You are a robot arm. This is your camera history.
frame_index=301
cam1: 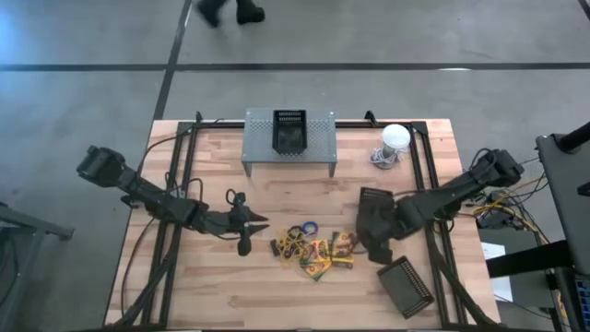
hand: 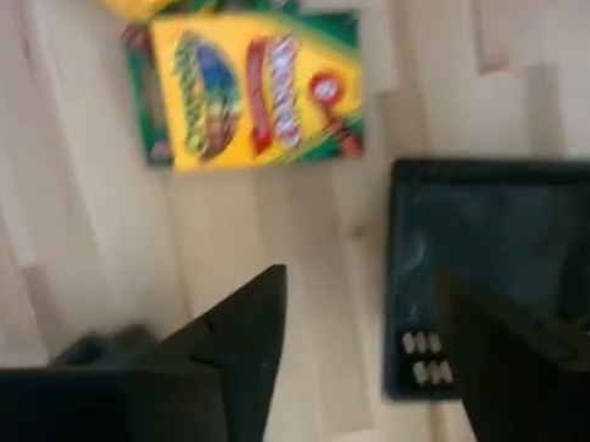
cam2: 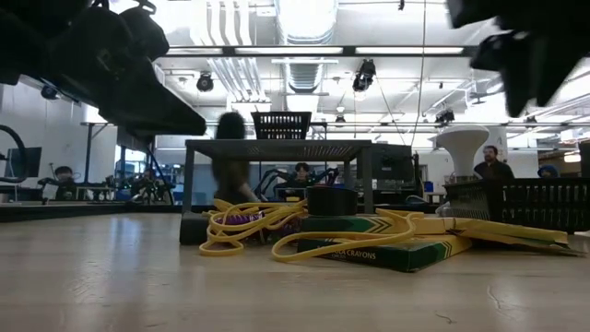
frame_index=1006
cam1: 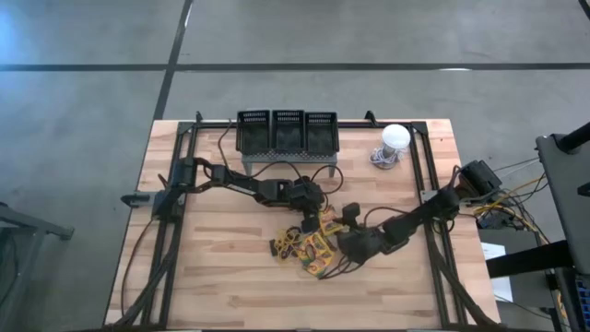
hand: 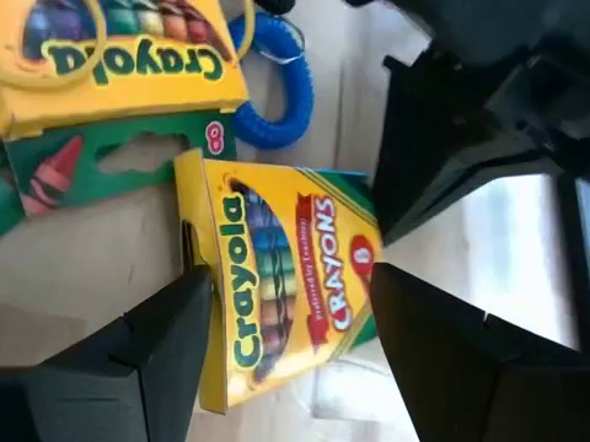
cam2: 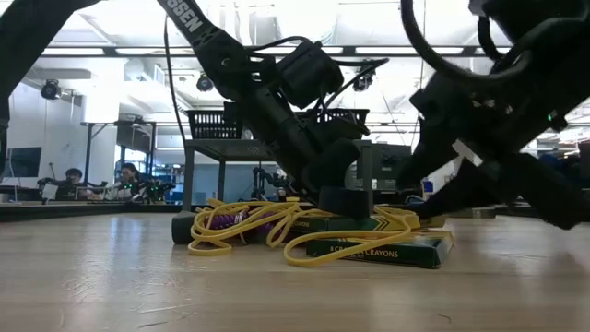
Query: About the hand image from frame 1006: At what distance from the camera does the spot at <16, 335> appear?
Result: The estimated depth of the spot at <16, 335> from the camera is 8.8cm.
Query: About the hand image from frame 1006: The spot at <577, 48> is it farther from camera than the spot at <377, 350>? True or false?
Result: false
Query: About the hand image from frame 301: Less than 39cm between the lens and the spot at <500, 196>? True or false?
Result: true
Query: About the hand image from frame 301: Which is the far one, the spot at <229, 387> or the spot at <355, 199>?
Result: Out of the spot at <229, 387> and the spot at <355, 199>, the one further from the camera is the spot at <355, 199>.
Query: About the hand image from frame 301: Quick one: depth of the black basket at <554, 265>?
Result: The z-distance from the camera to the black basket at <554, 265> is 22.2cm.
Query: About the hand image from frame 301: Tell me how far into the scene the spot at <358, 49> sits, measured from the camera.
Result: Relative to the camera, the spot at <358, 49> sits at a depth of 19.2cm.
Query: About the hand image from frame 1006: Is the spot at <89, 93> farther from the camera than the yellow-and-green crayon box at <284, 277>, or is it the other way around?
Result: Between the spot at <89, 93> and the yellow-and-green crayon box at <284, 277>, the object deeper in the scene is the yellow-and-green crayon box at <284, 277>.
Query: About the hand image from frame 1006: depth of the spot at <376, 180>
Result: The distance between the lens and the spot at <376, 180> is 17.7cm.
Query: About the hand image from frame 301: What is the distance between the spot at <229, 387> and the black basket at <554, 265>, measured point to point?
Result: The vector from the spot at <229, 387> to the black basket at <554, 265> has a length of 22.8cm.
